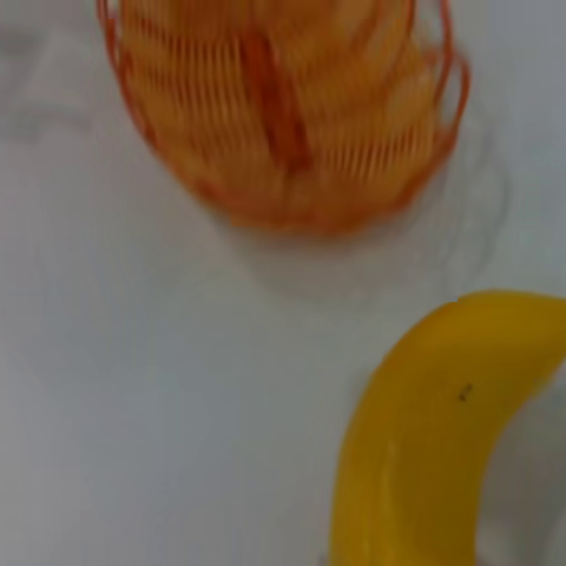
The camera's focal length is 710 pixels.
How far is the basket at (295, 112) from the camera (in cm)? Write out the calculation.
Real size ≈ 13.0 cm
Edges: (132, 118), (460, 118)
Size in pixels = 460 - 132 = 328 px
Distance = focal length * real size / size in pixels = 710 * 13.0 / 328 = 28.1 cm
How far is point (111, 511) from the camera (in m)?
0.24
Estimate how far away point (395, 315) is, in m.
0.26
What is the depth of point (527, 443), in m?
0.24
